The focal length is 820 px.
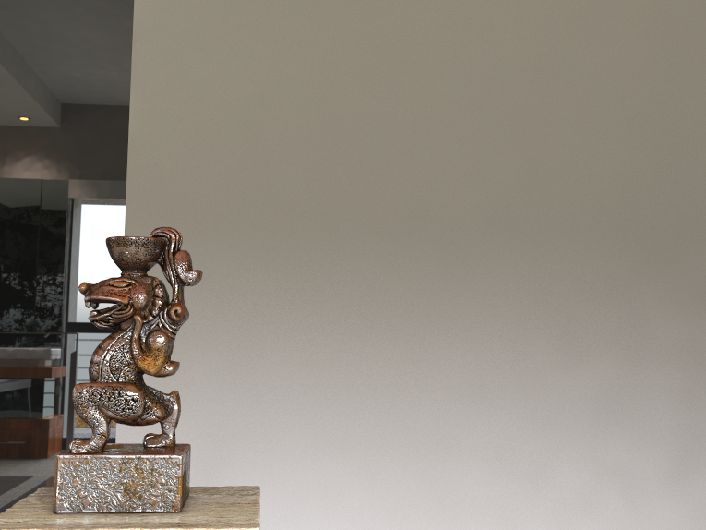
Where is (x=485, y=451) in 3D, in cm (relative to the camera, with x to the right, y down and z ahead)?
(45, 63, 280)

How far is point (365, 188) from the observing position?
2839 mm

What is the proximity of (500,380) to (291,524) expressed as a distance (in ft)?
2.80

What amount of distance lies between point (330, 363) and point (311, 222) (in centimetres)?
48

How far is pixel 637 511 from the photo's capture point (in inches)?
112

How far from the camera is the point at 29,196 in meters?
2.71

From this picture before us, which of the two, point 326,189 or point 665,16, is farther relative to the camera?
point 665,16

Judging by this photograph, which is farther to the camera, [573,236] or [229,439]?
[573,236]

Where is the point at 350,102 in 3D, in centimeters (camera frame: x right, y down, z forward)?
(-1, -57, 286)

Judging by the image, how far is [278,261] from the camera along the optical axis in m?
2.78

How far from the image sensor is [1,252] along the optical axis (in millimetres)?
2687

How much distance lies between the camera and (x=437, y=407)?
2.79 m

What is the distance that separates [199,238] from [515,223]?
3.60ft

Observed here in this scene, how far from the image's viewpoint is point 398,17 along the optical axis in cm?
291

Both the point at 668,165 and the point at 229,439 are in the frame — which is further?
the point at 668,165

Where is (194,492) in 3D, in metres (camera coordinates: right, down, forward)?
(-0.23, 0.33, 1.19)

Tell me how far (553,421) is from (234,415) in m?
1.09

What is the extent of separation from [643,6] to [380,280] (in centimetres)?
142

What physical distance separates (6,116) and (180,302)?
76.3 inches

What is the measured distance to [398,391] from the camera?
279 cm

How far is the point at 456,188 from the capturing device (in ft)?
9.43
